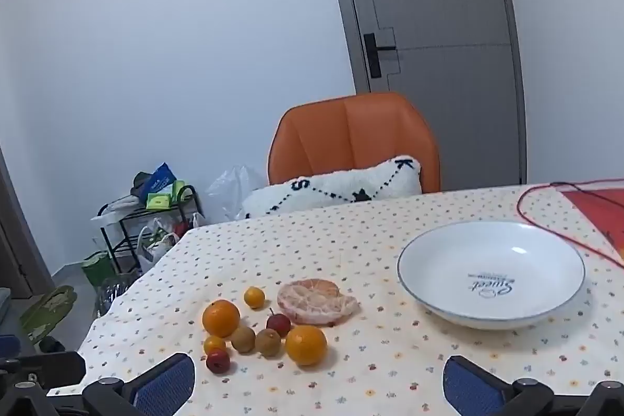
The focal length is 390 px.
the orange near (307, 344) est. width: 39 millimetres.
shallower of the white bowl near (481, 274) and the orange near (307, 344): The orange.
